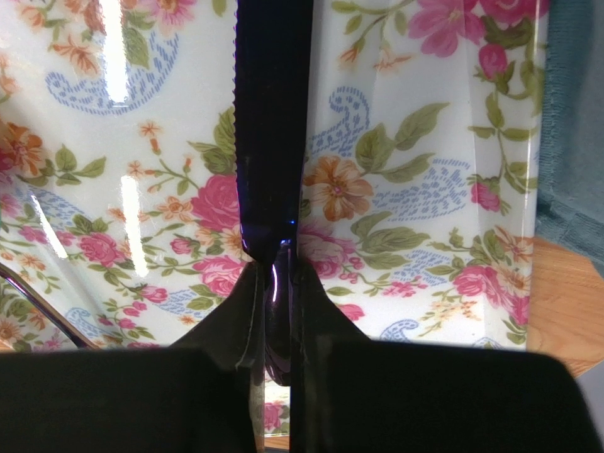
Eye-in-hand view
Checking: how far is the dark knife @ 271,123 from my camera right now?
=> Roughly 10.8 cm.
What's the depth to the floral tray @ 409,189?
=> Roughly 12.5 cm.
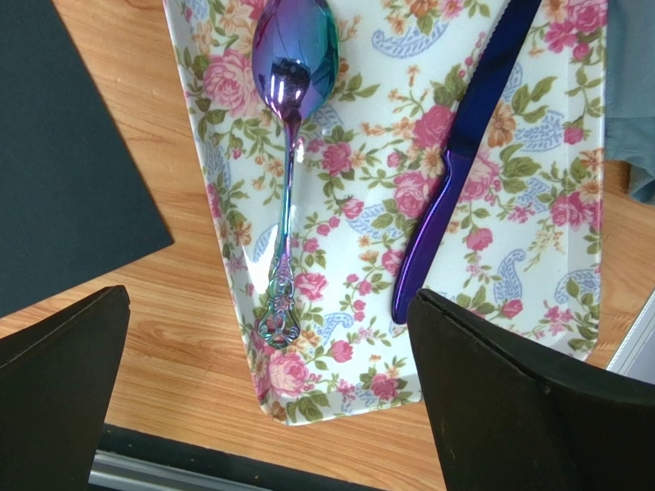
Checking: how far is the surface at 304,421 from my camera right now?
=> Roughly 30.4 cm.
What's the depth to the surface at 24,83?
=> Roughly 23.0 cm.
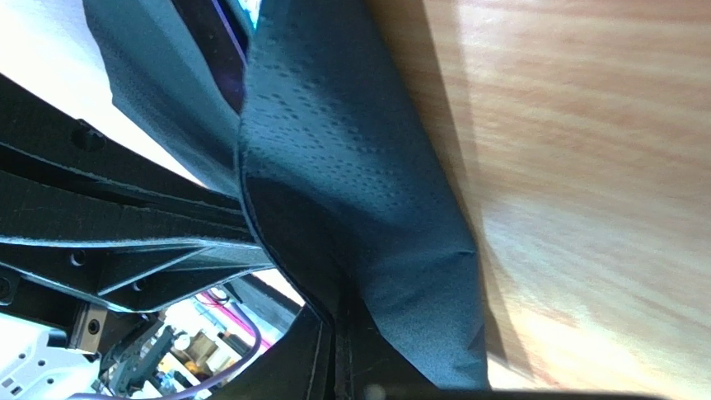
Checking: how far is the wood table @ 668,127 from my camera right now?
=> Roughly 6.5 cm.
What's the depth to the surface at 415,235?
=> Roughly 12.0 cm.
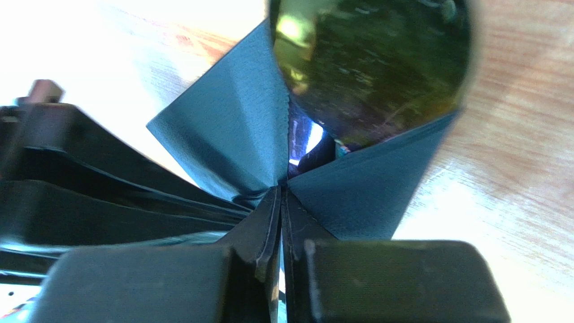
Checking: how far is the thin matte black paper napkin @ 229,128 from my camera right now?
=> Roughly 13.9 cm.
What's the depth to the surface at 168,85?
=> Roughly 15.1 cm.
